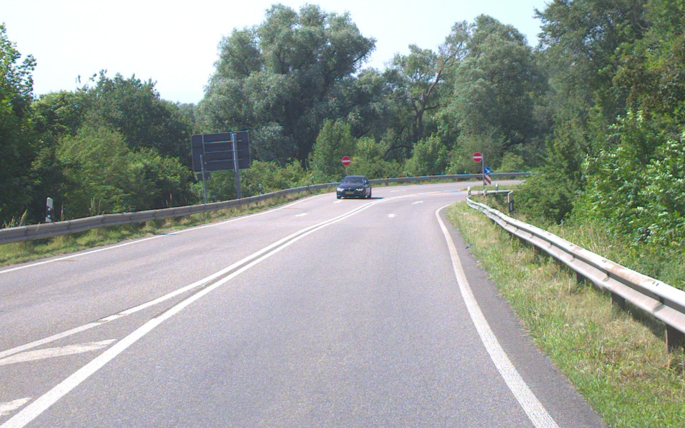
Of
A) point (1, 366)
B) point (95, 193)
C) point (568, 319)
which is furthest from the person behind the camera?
point (95, 193)

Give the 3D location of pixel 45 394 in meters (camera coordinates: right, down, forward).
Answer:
(-2.17, 1.31, 11.88)

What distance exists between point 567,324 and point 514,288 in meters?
6.14

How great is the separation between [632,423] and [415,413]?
1570 millimetres

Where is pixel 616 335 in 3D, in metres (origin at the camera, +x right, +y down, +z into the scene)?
(2.61, 1.16, 15.49)

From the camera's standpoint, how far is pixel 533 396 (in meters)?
11.9

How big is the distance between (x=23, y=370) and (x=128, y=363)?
98 centimetres

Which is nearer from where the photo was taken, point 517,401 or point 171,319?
point 517,401

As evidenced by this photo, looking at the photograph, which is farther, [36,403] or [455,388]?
[455,388]

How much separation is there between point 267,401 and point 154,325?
6.52 meters

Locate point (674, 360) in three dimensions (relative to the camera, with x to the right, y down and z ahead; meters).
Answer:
(2.78, 1.22, 13.57)

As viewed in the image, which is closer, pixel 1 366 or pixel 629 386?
pixel 629 386

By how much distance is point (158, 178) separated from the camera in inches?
2768

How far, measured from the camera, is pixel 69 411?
36.0 feet

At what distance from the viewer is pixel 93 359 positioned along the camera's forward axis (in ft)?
46.9

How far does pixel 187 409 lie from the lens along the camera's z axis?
11139mm

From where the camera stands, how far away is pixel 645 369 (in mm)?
13410

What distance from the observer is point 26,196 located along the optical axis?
153 ft

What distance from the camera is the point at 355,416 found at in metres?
10.7

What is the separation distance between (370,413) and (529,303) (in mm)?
8784

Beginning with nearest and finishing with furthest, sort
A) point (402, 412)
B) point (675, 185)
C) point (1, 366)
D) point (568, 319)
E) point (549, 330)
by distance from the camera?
point (402, 412) < point (1, 366) < point (549, 330) < point (568, 319) < point (675, 185)

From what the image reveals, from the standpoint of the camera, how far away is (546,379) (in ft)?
42.6

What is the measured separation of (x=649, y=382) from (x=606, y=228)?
105 feet
